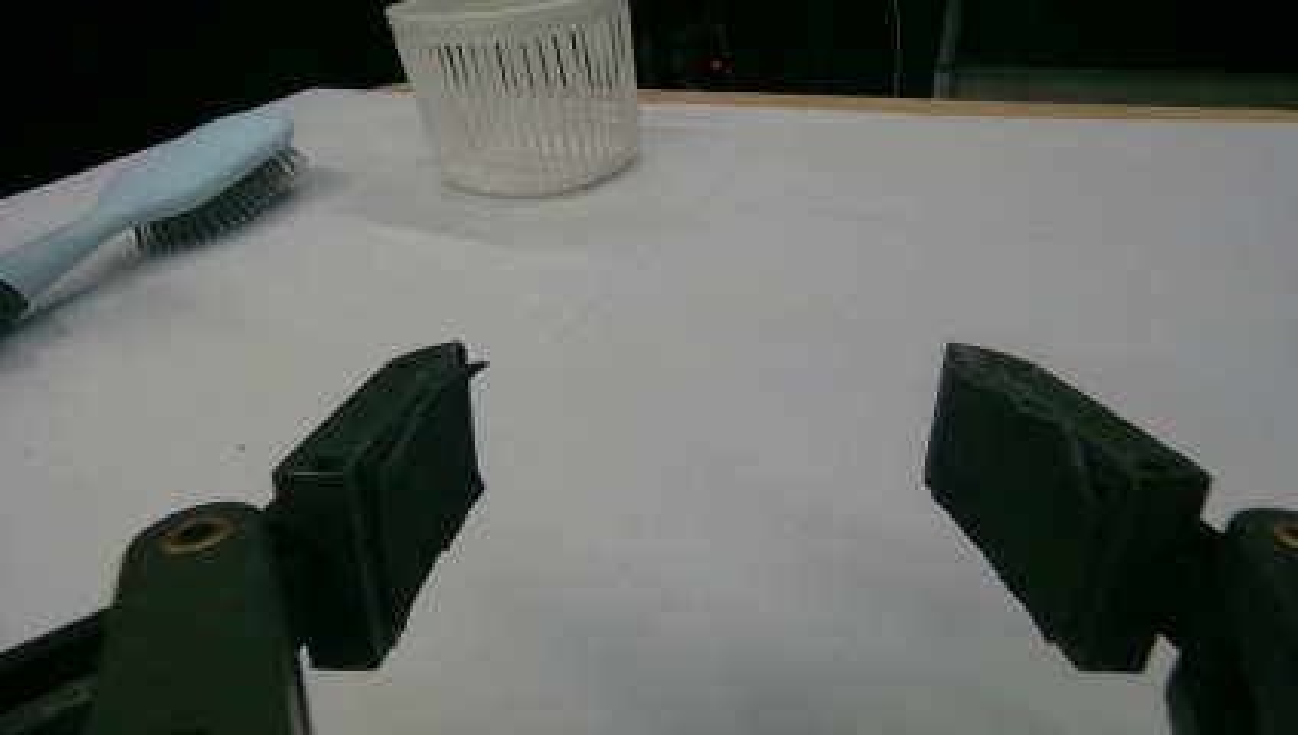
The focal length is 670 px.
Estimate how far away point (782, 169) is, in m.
0.361
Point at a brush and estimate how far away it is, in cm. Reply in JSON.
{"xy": [212, 176], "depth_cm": 36.0}
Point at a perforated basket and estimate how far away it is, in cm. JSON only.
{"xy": [521, 65], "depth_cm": 31.8}
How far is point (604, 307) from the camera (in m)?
0.267
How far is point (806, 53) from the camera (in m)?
1.700
